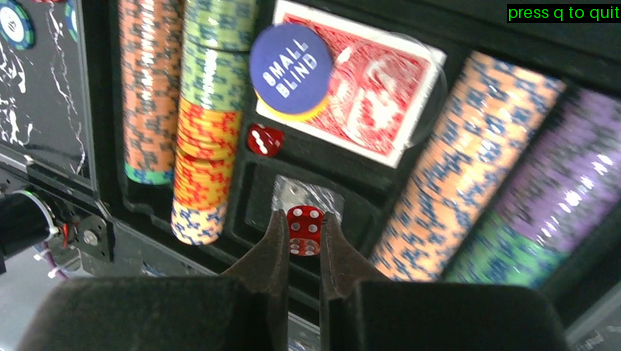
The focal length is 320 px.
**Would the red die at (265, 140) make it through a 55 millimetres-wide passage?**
Yes

